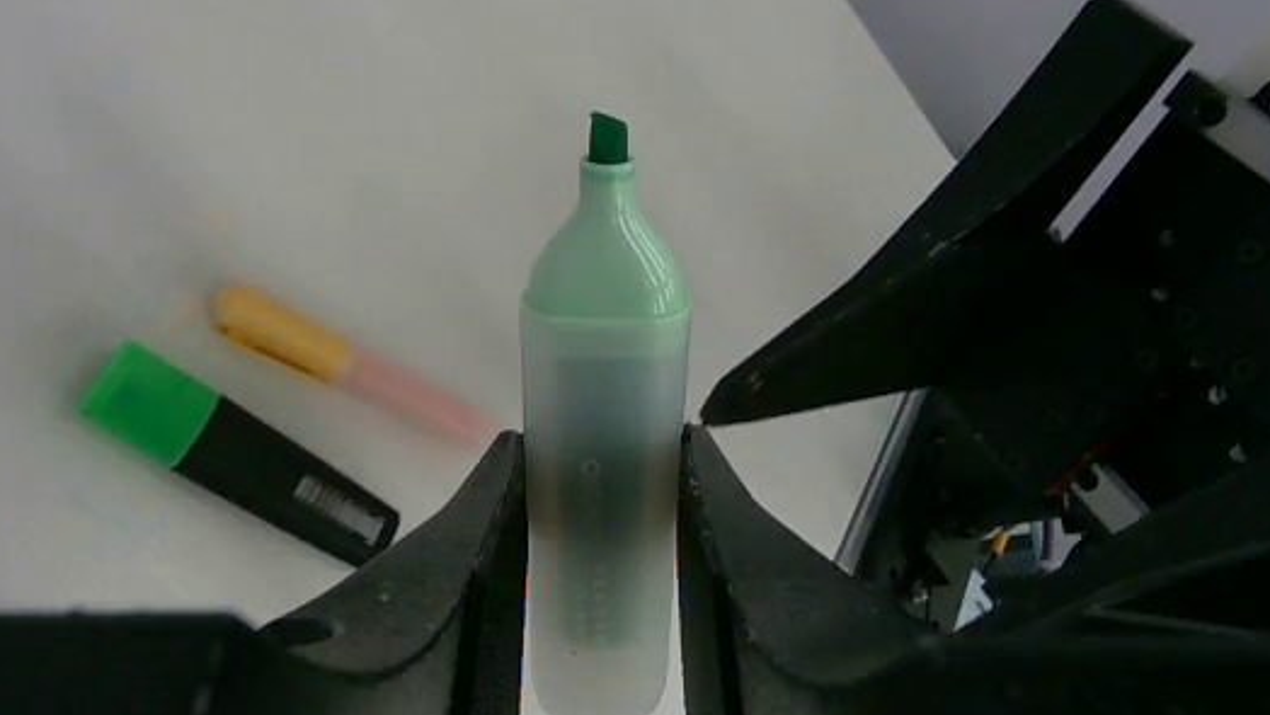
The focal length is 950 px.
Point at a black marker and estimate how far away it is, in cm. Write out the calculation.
Position in the image: (146, 401)
Edges: (223, 495), (265, 424)
Apparent size = √((265 - 223)² + (495 - 424)²) = 82 px
Physical size ≈ 2.5 cm
Distance from the camera = focal length · physical size / apparent size = 950 · 2.5 / 82 = 29.0 cm
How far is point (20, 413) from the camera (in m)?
0.270
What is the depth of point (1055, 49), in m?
0.203
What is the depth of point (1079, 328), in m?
0.216
